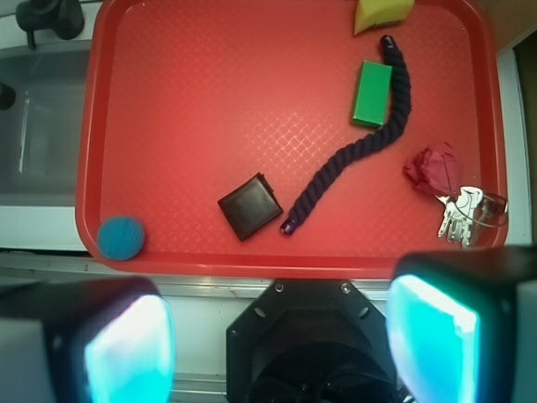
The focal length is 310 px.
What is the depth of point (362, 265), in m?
0.282
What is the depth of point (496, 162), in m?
0.290
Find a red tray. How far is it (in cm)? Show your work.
Location: (112, 102)
Opposite edges: (82, 123), (502, 129)
Span in pixels = √((502 - 82)² + (129 - 123)²) = 420 px
True span ≈ 42.1 cm
Distance from the camera = focal length × true span / span in pixels = 310 × 42.1 / 420 = 31.1 cm
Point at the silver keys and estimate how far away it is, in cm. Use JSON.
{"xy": [461, 214], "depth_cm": 29.2}
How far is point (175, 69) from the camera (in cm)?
31.7
